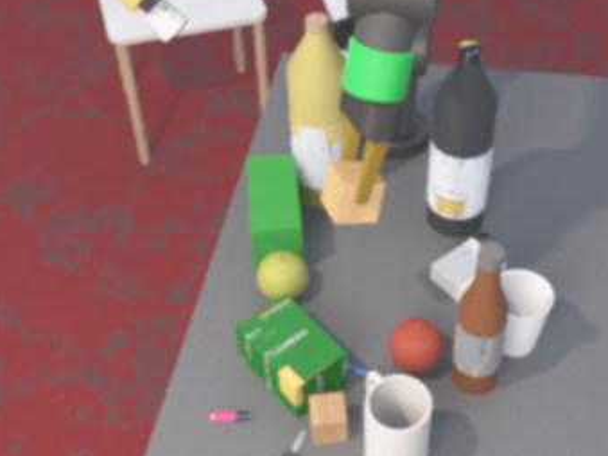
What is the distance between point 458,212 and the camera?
4.210ft

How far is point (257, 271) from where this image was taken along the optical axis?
128.4 centimetres

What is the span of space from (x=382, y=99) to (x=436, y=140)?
0.29 m

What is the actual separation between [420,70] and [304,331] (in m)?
0.45

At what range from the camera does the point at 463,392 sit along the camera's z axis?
1131 mm

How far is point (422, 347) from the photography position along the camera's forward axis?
1112 mm

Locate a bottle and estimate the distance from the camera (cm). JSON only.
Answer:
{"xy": [461, 146], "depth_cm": 119.4}

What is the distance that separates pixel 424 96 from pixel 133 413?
1075 mm

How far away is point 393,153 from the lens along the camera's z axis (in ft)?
4.71

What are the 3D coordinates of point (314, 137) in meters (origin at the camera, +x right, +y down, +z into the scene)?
(0.016, -0.130, 1.280)

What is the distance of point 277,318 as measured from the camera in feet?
3.78

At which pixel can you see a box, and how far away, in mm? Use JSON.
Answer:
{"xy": [273, 207], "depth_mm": 1255}

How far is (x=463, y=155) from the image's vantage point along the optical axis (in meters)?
1.21

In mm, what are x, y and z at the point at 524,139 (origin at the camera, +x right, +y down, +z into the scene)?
(373, -149, 1474)

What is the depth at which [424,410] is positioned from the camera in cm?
103.6
